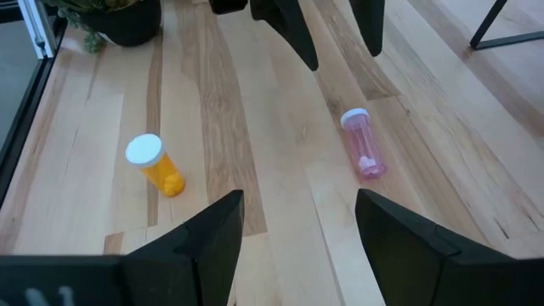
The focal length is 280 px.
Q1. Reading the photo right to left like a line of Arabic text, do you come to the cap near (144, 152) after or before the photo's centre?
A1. after

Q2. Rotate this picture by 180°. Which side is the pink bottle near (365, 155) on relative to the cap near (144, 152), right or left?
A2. left

